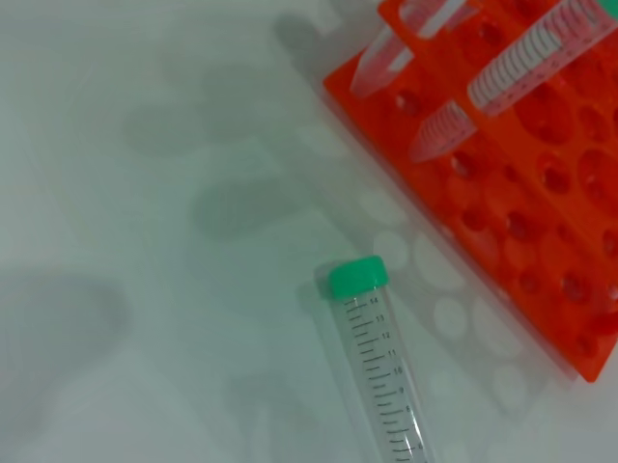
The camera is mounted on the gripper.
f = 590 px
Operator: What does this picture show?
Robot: It shows a green-capped, graduated clear tube lying on a pale surface near a red rack that holds more tubes.
Operator: Let me know the depth of the surface at column 492, row 119. I need it in metres. Just the number.
Robot: 0.211
Operator: How far is it from the surface at column 333, row 362 over to the surface at column 186, row 197? I need it in metres. Just the number.
Robot: 0.081
Operator: What's the distance from my viewpoint to the tube located at column 379, row 367? I need it in metres. Just the number.
Robot: 0.217
Operator: What's the length of the vector from the surface at column 492, row 119 to the tube located at column 379, row 367? I need it in metres. Just the number.
Robot: 0.099
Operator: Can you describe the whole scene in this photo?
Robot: A clear plastic tube with a green screw cap and printed graduation marks lies on a pale, smooth surface. At the upper right is a bright red rack with round holes, holding other clear tubes. Soft shadows fall across the surface.
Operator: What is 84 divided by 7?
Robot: 12
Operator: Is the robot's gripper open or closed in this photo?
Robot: Can't tell; no gripper is visible
